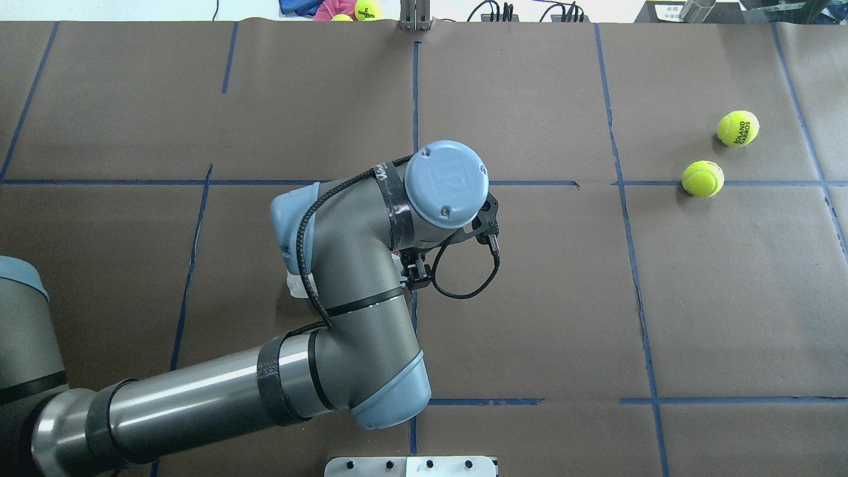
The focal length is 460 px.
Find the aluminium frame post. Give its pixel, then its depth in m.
(414, 14), 0.990 m
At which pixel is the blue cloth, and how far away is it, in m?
(307, 8), 1.170 m
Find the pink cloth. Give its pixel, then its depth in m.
(328, 8), 1.161 m
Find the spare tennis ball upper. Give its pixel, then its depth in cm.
(364, 10), 112.4 cm
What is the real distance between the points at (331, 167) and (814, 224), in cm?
92.0
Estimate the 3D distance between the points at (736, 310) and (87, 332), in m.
1.12
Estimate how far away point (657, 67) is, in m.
0.99
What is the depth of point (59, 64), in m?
0.99
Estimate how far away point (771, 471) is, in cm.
72.9
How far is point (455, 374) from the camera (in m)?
0.77
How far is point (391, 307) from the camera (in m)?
0.40
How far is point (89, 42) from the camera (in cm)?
101.9
